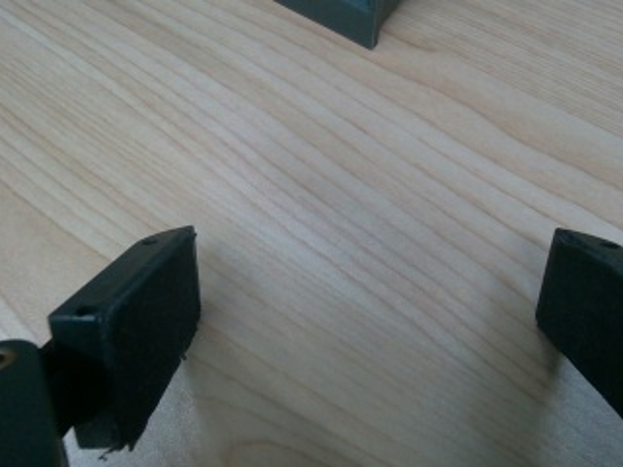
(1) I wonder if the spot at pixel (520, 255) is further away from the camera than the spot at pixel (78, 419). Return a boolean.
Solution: True
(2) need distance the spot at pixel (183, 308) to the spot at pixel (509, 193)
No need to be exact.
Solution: 90mm.
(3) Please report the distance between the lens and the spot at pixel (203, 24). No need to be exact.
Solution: 152mm.
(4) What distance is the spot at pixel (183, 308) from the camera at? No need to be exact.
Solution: 84mm.
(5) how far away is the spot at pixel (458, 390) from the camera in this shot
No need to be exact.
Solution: 93mm.
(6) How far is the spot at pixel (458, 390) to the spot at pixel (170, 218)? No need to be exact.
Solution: 84mm.
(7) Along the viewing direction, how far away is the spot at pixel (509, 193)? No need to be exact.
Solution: 116mm.
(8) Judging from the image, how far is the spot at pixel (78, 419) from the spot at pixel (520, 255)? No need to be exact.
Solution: 101mm.
